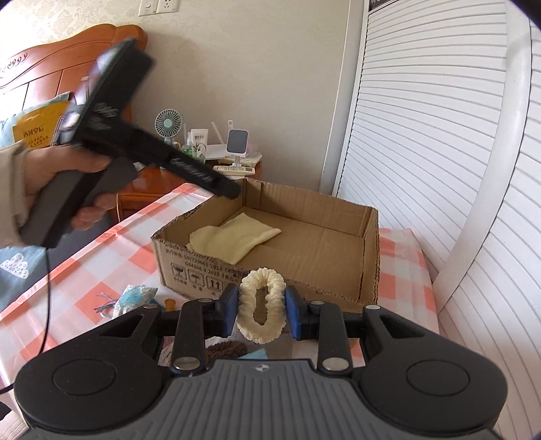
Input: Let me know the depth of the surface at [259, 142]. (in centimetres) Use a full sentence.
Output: The camera sees the surface at [259, 142] at a depth of 101.1 centimetres.
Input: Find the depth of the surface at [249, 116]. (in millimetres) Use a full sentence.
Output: Along the camera's viewing axis, the surface at [249, 116] is 949 millimetres out.
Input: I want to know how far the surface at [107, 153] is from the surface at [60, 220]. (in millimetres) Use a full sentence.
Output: The distance separating the surface at [107, 153] and the surface at [60, 220] is roughly 64 millimetres.
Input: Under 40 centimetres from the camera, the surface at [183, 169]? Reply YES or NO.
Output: YES
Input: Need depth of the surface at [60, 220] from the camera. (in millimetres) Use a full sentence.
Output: The surface at [60, 220] sits 142 millimetres from the camera.
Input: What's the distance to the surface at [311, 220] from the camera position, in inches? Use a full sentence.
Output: The surface at [311, 220] is at a depth of 18.2 inches.
